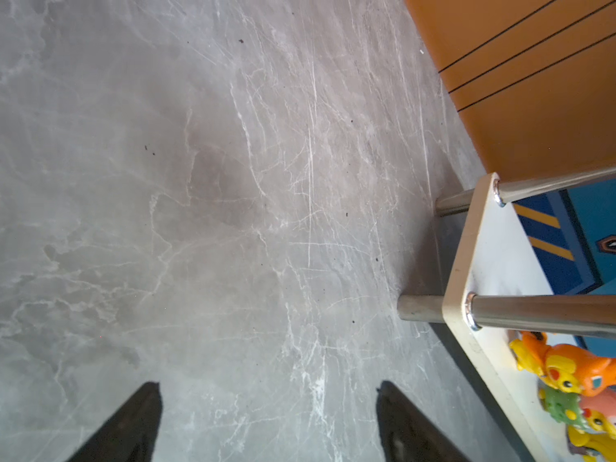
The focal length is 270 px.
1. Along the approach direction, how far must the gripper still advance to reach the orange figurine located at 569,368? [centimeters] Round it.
roughly 9 cm
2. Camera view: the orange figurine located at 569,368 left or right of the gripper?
right
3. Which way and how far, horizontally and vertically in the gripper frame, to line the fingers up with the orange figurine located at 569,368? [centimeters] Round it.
25 cm to the right; 10 cm down
